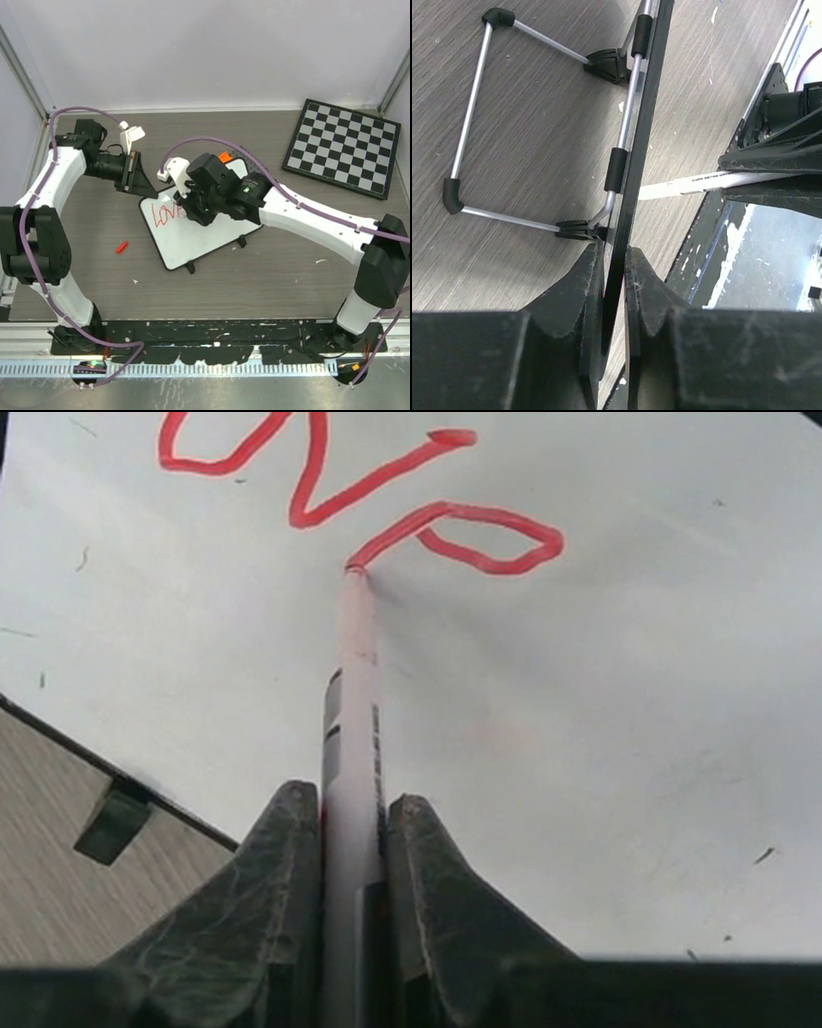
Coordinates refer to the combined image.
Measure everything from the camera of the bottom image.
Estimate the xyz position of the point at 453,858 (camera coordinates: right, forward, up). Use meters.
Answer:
(0.005, 0.114, -0.017)

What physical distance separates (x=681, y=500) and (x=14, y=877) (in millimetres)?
254

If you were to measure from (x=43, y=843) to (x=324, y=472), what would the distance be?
0.646 feet

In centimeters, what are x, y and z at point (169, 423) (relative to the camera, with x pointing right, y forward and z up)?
(-4.5, 17.0, 5.5)

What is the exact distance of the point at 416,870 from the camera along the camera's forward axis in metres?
0.109

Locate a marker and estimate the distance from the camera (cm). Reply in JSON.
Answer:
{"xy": [353, 723], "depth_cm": 15.1}

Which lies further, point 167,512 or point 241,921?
point 167,512

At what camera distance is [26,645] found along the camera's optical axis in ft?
0.796

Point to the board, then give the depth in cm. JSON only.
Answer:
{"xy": [807, 670], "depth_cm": 16.1}

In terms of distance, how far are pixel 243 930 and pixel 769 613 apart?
4.24 inches

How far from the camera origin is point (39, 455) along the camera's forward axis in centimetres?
18.9

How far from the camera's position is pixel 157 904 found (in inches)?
12.31

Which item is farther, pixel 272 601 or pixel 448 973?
pixel 272 601

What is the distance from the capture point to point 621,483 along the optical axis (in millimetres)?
147

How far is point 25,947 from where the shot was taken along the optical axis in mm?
311

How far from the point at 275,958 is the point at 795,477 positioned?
104 millimetres

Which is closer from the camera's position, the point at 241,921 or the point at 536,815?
the point at 241,921

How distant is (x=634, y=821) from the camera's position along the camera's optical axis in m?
0.206

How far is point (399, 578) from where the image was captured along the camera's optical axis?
0.177 m
